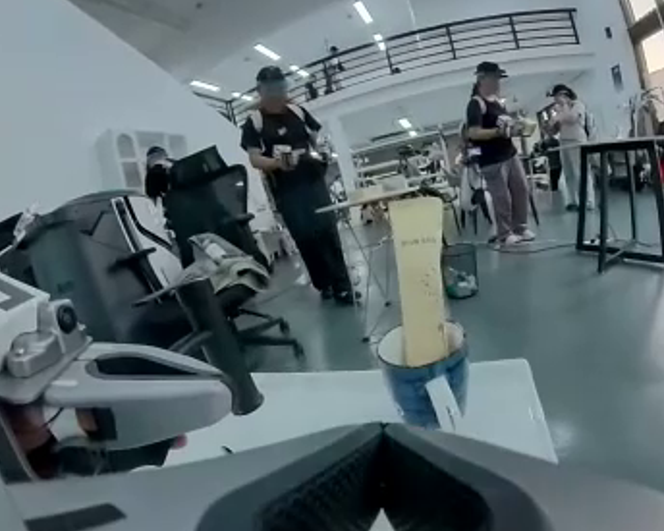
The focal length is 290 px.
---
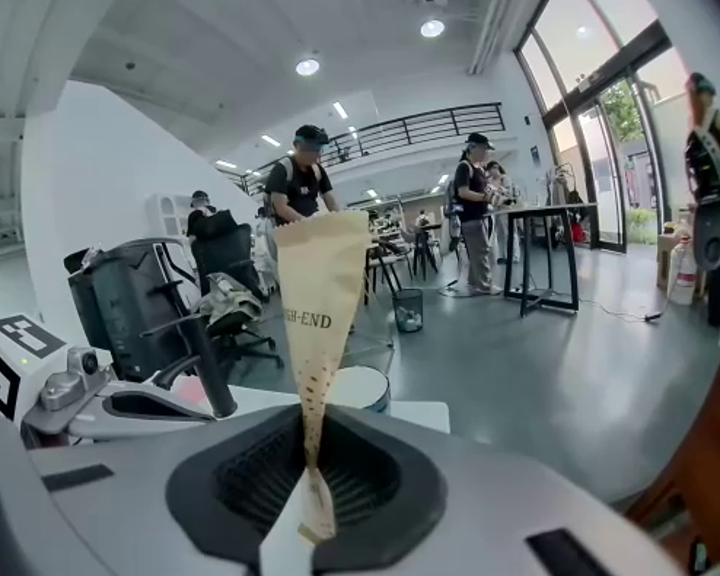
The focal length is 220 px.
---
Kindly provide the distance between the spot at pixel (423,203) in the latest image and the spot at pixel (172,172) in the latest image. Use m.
6.13 meters

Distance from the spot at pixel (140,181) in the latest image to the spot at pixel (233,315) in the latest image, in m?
2.65 meters

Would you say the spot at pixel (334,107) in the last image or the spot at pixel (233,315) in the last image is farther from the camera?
the spot at pixel (334,107) in the last image

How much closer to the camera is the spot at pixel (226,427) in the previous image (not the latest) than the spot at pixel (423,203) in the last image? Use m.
6.04 meters

